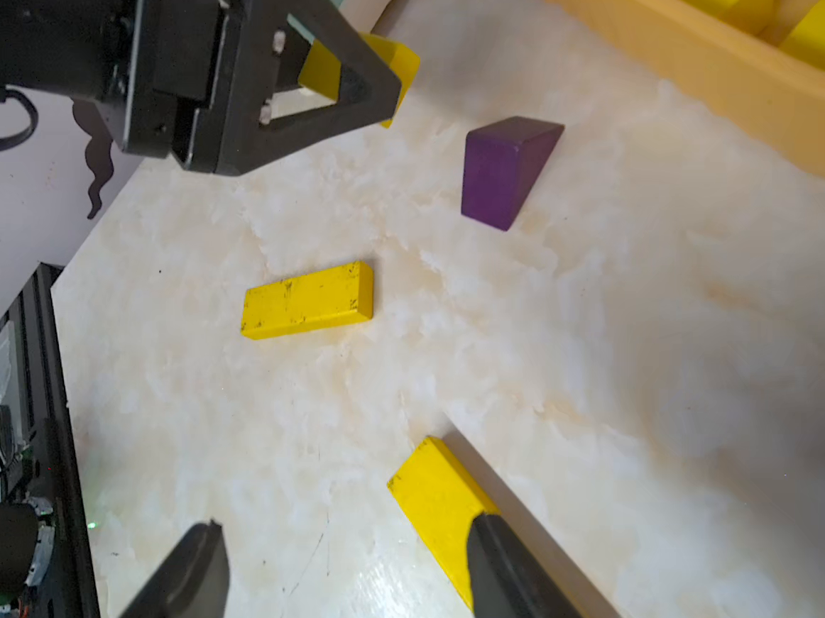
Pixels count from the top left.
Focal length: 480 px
Operator: What would you say the width of the yellow block located at (323,299) is?
1. 15 mm 2. 32 mm
Robot: 2
